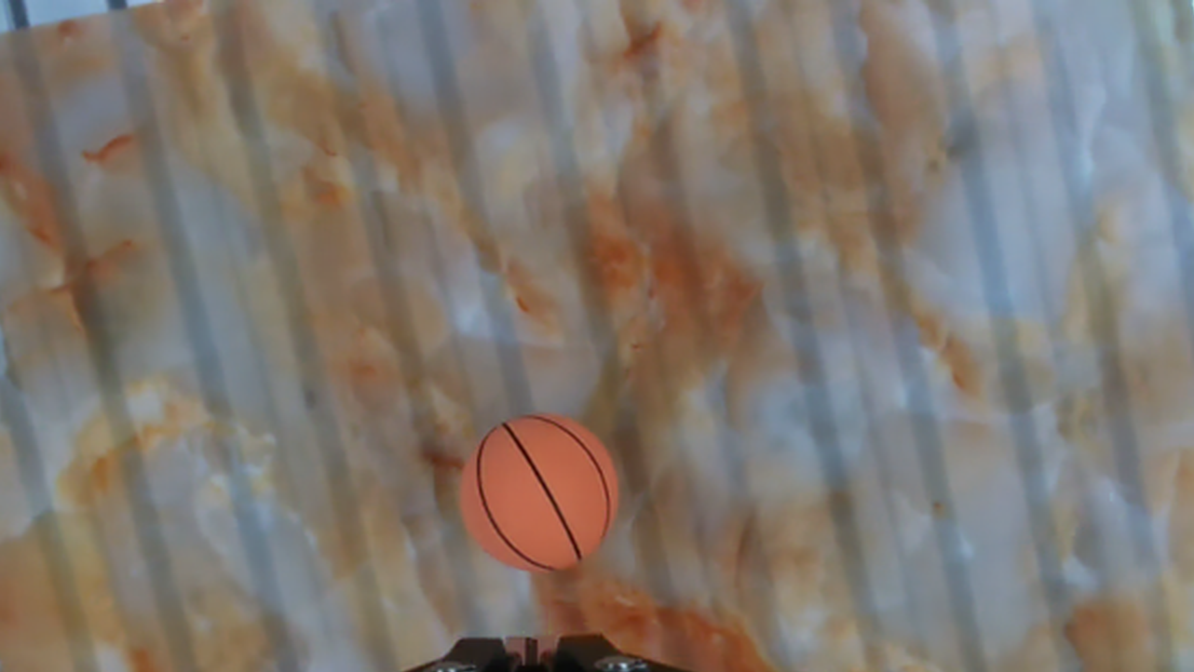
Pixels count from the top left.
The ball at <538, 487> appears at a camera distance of 35.0 cm.
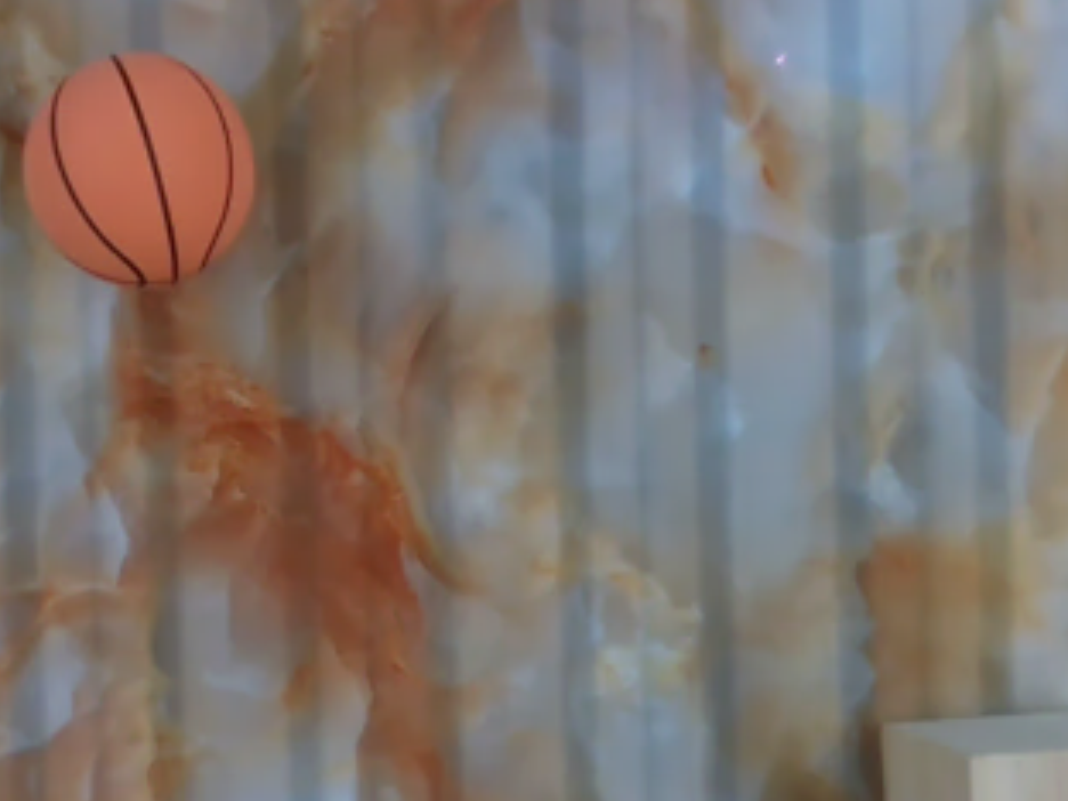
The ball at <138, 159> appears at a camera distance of 38.8 cm.
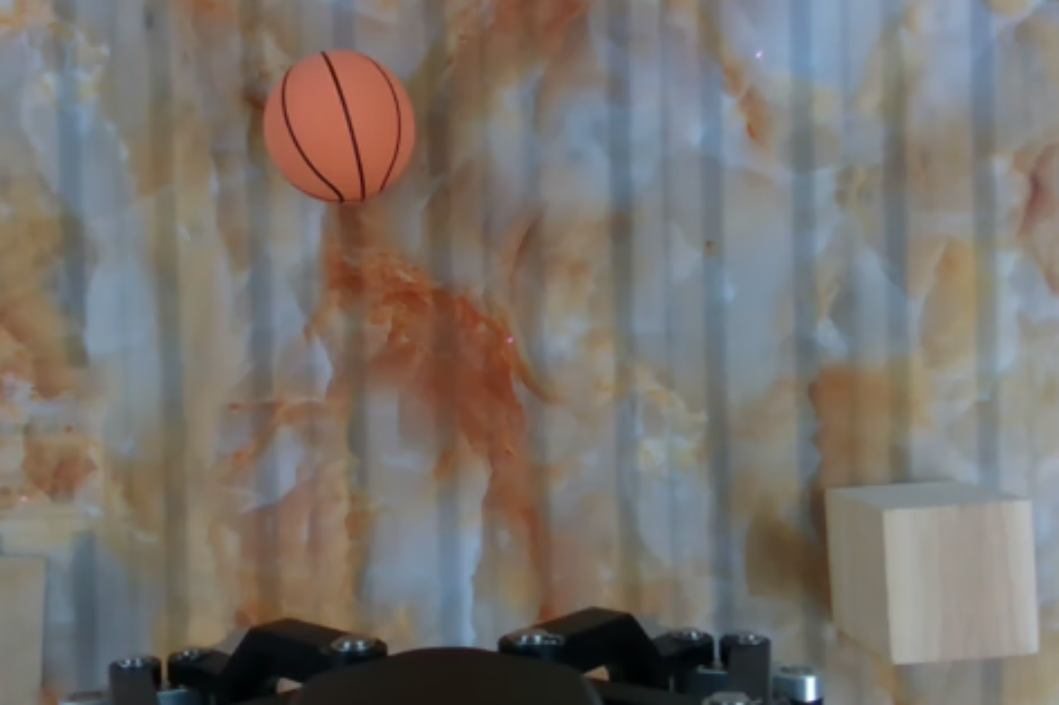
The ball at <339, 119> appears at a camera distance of 38.8 cm.
